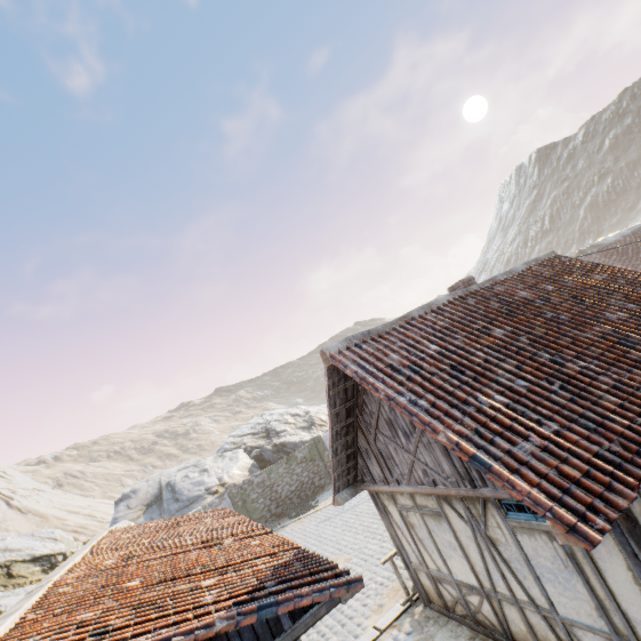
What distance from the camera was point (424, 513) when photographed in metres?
7.02

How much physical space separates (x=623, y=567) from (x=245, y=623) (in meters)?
4.34

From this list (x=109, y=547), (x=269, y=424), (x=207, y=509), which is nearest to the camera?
(x=109, y=547)

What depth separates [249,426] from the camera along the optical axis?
36.1m

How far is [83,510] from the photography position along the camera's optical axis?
4169 centimetres

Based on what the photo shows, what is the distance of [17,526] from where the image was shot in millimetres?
34499

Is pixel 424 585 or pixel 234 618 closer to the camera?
pixel 234 618

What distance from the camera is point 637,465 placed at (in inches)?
158

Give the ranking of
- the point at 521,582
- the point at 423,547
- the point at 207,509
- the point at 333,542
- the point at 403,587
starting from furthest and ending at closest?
the point at 207,509
the point at 333,542
the point at 403,587
the point at 423,547
the point at 521,582

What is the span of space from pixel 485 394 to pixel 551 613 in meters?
3.32

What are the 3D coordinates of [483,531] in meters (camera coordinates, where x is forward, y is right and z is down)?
(5.77, 2.65, 3.44)

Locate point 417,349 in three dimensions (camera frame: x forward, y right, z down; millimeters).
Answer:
(6406, 1713, 520)

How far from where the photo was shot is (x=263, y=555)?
20.5 feet

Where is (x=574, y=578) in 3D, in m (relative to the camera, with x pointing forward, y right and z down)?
(4.66, 3.34, 3.40)

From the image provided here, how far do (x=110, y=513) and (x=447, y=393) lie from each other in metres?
50.7

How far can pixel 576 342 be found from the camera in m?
6.19

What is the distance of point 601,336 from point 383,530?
10.4 metres

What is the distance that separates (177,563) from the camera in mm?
6511

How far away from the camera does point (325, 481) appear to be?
24.0 m

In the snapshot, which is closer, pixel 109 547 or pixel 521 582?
pixel 521 582

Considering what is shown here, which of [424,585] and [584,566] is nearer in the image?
[584,566]

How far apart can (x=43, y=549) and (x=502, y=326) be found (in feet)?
72.3

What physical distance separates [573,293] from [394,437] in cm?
508
